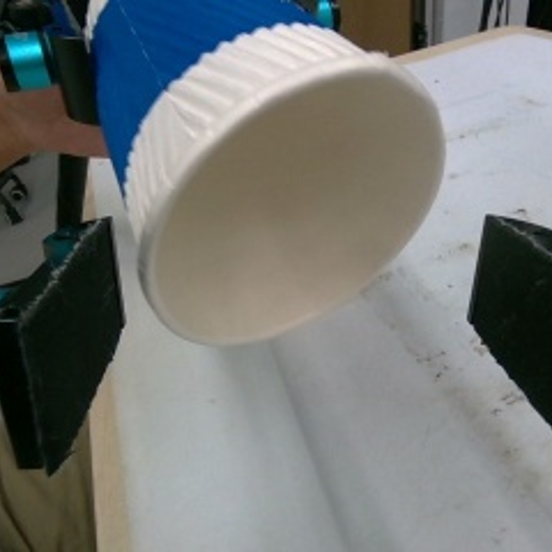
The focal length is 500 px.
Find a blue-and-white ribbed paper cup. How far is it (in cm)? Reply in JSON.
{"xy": [272, 127], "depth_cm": 8.5}
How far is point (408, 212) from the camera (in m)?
0.119
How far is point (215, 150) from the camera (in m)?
0.082
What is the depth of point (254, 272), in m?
0.117
